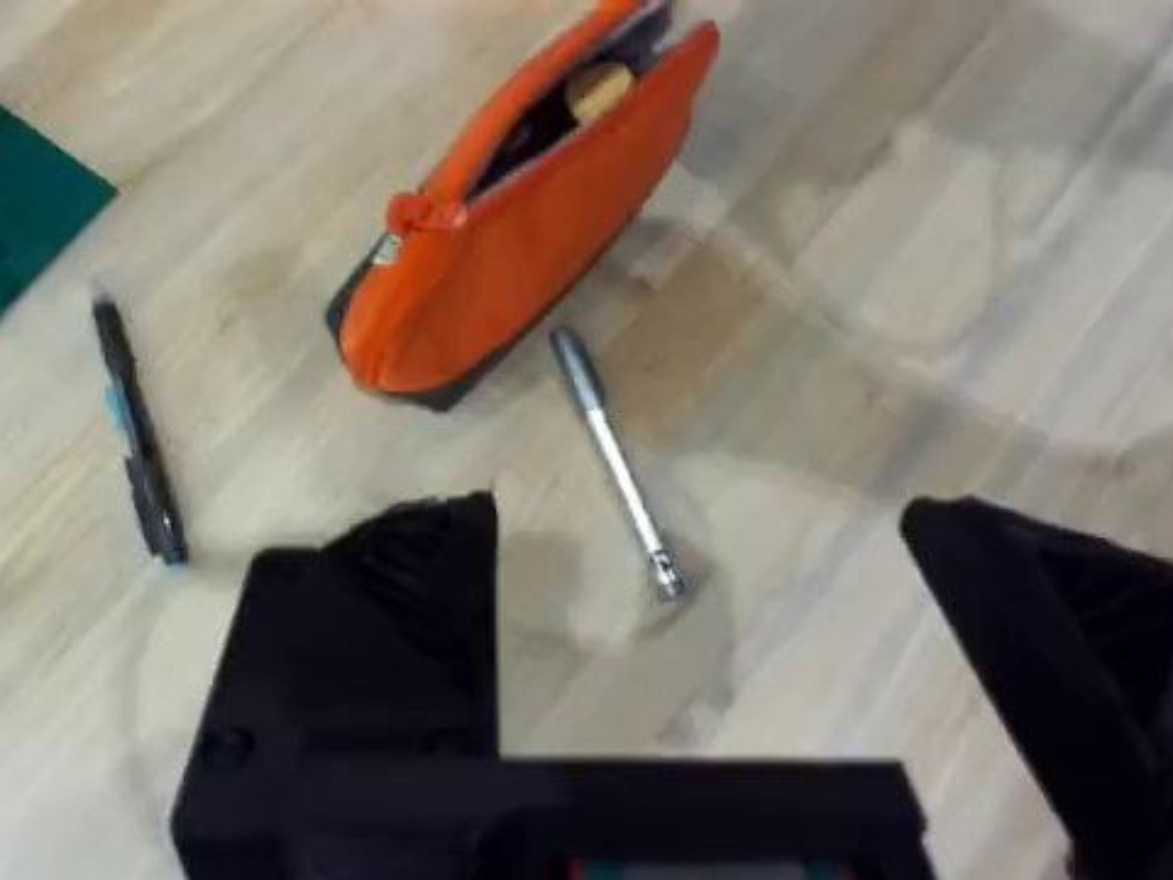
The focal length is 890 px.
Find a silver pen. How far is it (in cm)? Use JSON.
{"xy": [617, 465], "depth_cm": 42.9}
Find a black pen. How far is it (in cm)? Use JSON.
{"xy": [142, 429], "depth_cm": 41.1}
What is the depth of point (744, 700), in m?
0.42
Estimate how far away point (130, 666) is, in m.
0.39
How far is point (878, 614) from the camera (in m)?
0.44
